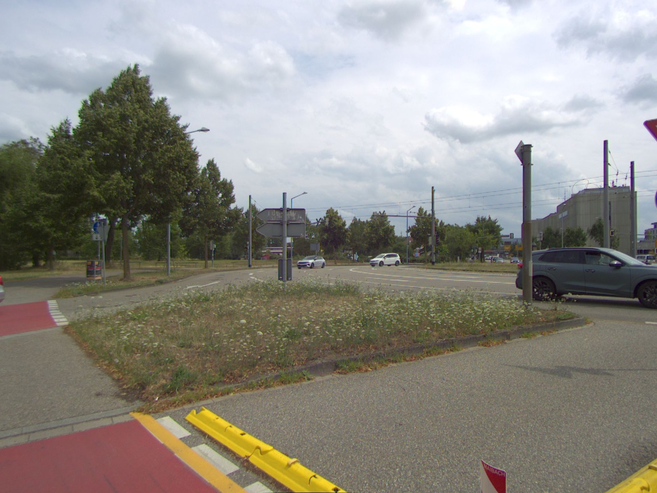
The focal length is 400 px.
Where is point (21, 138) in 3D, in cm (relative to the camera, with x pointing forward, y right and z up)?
(4104, -3199, 1081)

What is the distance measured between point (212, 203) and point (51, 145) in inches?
791

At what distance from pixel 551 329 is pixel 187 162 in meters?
20.3

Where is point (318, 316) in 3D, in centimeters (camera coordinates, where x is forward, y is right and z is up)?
(741, -19, -123)

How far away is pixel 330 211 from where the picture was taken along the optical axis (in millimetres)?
67225

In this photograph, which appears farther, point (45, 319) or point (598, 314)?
point (598, 314)

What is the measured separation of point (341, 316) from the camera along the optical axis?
23.8 ft

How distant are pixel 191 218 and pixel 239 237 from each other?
2596 centimetres

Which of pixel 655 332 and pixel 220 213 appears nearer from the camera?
pixel 655 332

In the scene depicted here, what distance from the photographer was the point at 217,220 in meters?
43.7

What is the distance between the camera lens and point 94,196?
772 inches

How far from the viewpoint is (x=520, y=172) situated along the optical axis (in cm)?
940

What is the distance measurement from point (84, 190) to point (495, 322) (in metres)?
19.0

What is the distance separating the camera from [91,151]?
74.8 ft

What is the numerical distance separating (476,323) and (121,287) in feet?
52.6

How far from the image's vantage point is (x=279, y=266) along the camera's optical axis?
47.2ft

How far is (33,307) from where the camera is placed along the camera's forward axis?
11.1 metres

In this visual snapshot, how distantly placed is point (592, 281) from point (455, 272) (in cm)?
1305

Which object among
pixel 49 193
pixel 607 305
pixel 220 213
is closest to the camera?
pixel 607 305

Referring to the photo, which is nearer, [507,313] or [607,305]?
[507,313]

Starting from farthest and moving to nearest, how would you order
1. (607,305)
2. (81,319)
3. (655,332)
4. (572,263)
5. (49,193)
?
(49,193) → (572,263) → (607,305) → (81,319) → (655,332)

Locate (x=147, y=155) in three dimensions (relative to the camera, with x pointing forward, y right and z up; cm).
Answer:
(2203, -1002, 484)

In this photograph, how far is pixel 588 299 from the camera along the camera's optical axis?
471 inches
